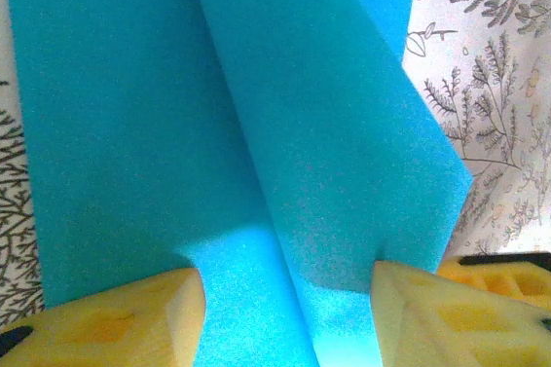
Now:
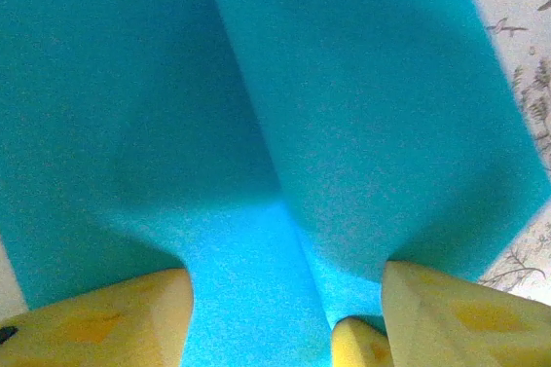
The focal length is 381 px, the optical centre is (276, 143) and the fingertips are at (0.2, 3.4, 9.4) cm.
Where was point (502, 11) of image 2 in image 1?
[429, 15]
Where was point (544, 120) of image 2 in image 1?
[489, 115]
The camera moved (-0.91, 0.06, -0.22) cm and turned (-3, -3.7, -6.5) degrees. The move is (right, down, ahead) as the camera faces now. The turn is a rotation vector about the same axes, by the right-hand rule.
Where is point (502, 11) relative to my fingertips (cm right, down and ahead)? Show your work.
In image 1: (429, 15)
Lens distortion: small
Without the rotation = (429, 15) rotated by (3, 3.7, 6.5) degrees = (477, 9)
Parallax in x = 477 - 502 = -25 px
Pixels from centre = 477 - 276 = 201 px
Depth = (focal length * move right - pixels from centre * move ahead) / parallax = (381 * (-0.91) - 201 * (-0.22)) / (-25) = (-346.71 - (-44.22)) / (-25) = -302.49 / (-25) = 12.1 cm
Right of the camera: about 7.3 cm
Down from the camera: about -4.3 cm
Offset = (right, down, depth) - fingertips = (7.3, -4.3, 12.1) - (0.2, 3.4, 9.4) = (7.1, -7.7, 2.7) cm
Between the fingers? no
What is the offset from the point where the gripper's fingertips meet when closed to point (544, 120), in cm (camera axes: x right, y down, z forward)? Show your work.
In image 1: (489, 115)
Lens distortion: small
Without the rotation = (489, 115) rotated by (3, 3.7, 6.5) degrees = (526, 120)
Parallax in x = 526 - 544 = -18 px
Pixels from centre = 526 - 276 = 250 px
Depth = (focal length * move right - pixels from centre * move ahead) / parallax = (381 * (-0.91) - 250 * (-0.22)) / (-18) = (-346.71 - (-55)) / (-18) = -291.71 / (-18) = 16.2 cm
Right of the camera: about 11.6 cm
Down from the camera: about -1.0 cm
Offset = (right, down, depth) - fingertips = (11.6, -1.0, 16.2) - (0.2, 3.4, 9.4) = (11.4, -4.4, 6.8) cm
Between the fingers? no
